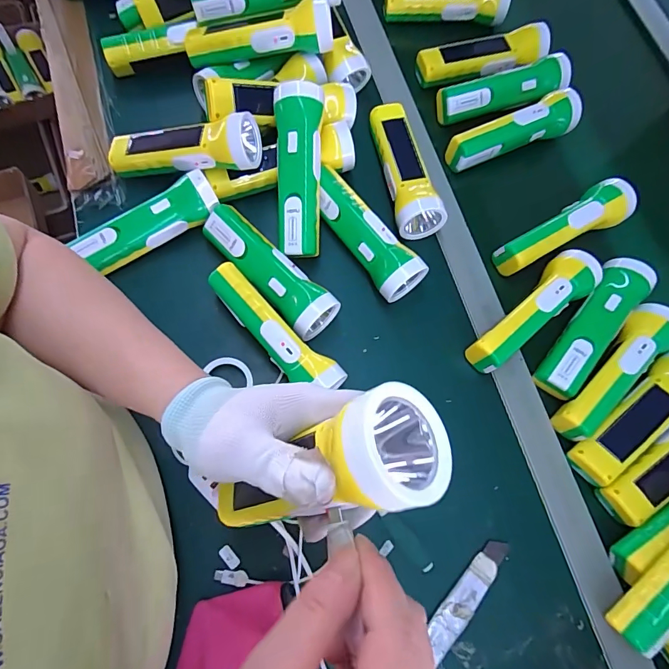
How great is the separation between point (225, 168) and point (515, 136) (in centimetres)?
35.1

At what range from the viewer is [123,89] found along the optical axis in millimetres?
515

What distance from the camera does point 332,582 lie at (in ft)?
0.564

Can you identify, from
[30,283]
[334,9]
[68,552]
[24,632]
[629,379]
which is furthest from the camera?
[334,9]

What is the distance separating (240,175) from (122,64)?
0.735 ft

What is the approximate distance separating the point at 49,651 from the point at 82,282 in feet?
0.737

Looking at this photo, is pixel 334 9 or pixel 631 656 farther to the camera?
pixel 334 9

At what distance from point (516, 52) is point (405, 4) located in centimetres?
16.7

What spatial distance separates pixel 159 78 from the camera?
1.674 feet

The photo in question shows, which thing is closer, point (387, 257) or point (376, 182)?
point (387, 257)

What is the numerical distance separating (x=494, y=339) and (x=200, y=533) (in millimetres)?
333

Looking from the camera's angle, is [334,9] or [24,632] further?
[334,9]

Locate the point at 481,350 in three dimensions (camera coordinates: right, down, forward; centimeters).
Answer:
(14.4, 1.7, 40.9)

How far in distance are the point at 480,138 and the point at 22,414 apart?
52.6 centimetres

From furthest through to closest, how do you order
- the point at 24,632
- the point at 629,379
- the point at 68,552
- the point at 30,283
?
the point at 629,379, the point at 30,283, the point at 68,552, the point at 24,632

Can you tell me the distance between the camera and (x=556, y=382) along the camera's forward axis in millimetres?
422

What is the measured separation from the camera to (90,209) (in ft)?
1.496

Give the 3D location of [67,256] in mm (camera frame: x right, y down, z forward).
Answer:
(-206, -60, 303)

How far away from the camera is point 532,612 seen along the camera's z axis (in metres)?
0.369

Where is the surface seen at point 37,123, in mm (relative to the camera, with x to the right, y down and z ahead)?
(-728, -515, 967)

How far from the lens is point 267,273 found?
1.341ft

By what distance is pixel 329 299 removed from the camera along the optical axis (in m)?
0.396

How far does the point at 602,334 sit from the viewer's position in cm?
43.9
